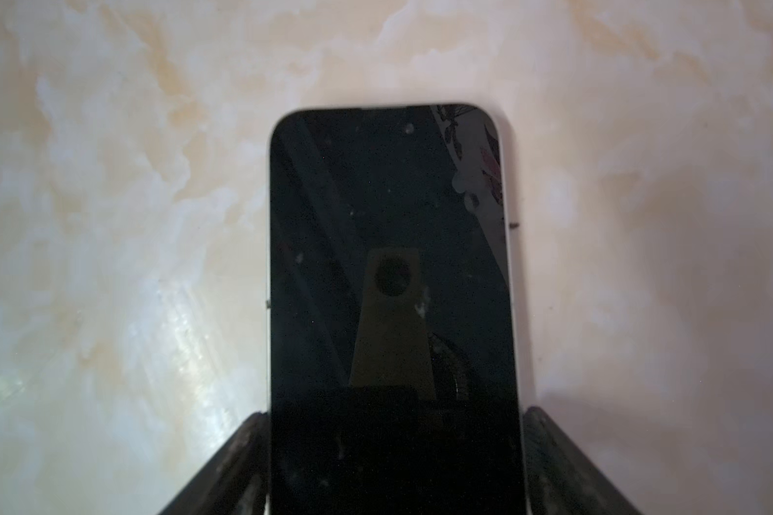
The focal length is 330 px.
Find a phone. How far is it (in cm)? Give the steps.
Pixel: (398, 454)
Opposite edges: (270, 327), (512, 325)
Span in pixels = √((512 - 270)² + (327 - 325)²) = 242 px
Real span ≈ 6.9 cm
Distance = focal length × real span / span in pixels = 330 × 6.9 / 242 = 9.4 cm
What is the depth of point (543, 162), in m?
0.11
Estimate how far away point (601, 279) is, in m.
0.10
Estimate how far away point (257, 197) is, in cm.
11.2
